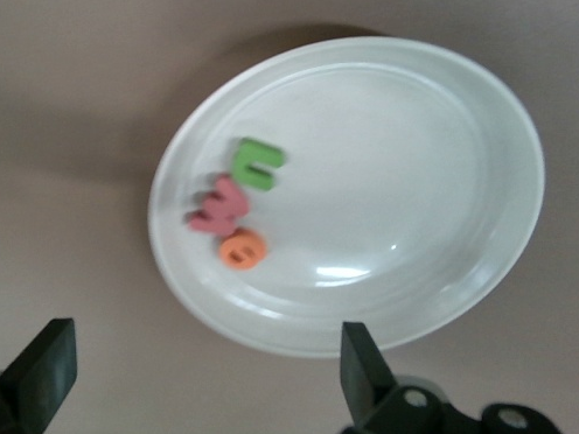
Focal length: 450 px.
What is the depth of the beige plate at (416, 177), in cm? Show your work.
True size ≈ 19.3 cm
Edges: (149, 227), (544, 167)
Apparent size = √((544 - 149)² + (227 - 167)²) = 400 px
Depth = focal length · true size / apparent size = 450 · 19.3 / 400 = 21.7 cm
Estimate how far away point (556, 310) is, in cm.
29.8
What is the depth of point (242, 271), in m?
0.267
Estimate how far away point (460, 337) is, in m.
0.309
